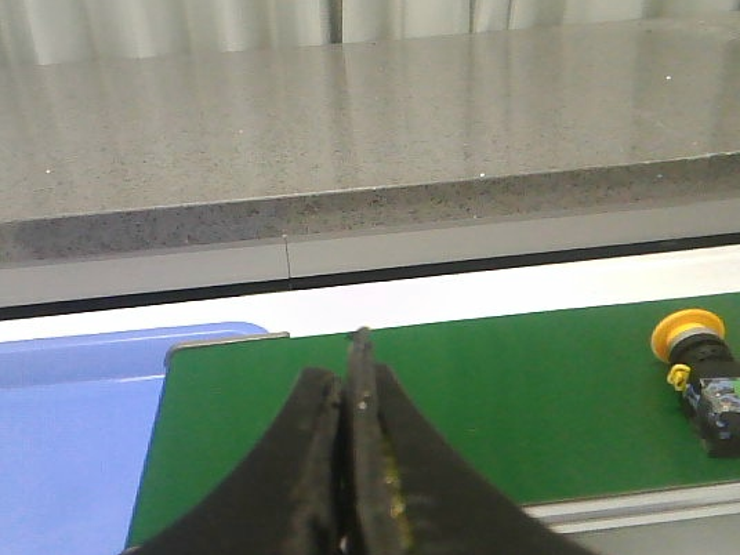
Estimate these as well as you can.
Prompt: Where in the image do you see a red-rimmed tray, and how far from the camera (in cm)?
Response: Not in view.

